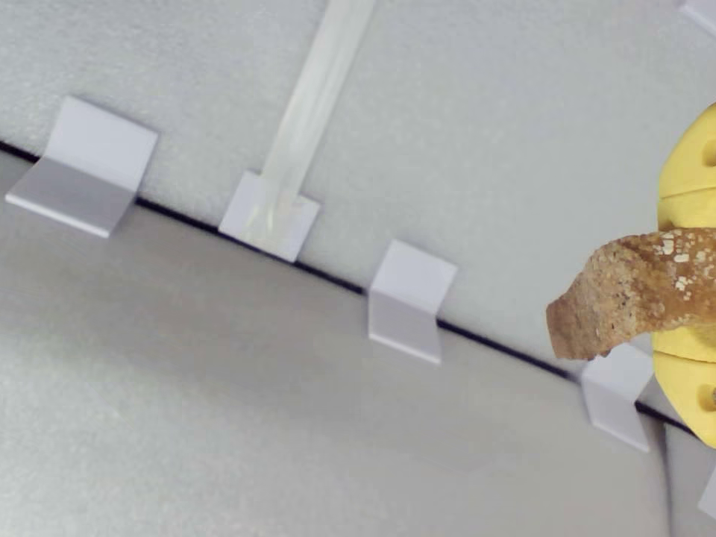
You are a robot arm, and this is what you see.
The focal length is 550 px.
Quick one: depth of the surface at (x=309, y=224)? 0.509 meters.
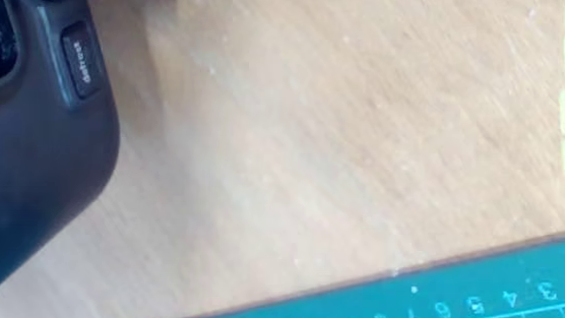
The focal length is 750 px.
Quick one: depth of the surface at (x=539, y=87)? 0.293 meters.
